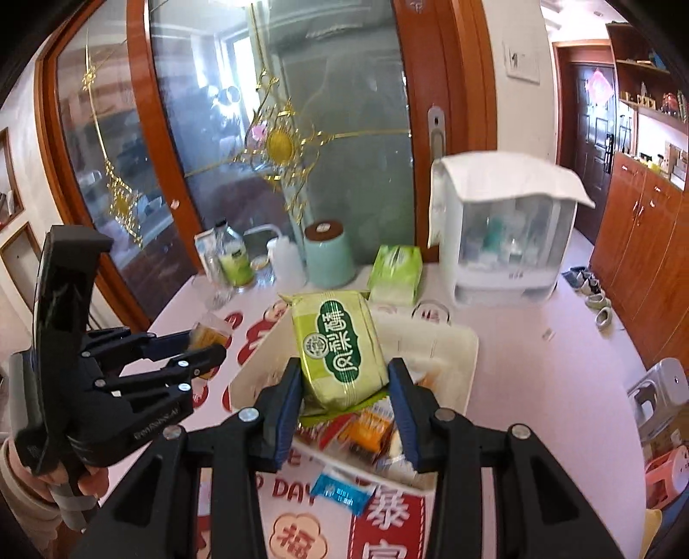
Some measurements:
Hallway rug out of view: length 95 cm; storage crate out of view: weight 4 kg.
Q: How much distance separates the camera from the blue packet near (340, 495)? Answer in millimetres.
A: 269
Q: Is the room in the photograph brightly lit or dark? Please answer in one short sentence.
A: The room is brightly lit.
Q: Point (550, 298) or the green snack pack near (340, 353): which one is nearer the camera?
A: green snack pack near (340, 353)
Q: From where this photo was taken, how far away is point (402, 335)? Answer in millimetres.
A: 427
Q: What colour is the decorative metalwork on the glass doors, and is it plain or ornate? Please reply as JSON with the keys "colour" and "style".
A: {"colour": "gold", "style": "ornate"}
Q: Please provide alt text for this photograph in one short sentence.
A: A black gripper holds a packaged item above a container on a table in a home.
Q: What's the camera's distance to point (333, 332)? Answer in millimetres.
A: 115
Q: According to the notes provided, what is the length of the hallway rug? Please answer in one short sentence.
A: The hallway rug is 95 cm long.
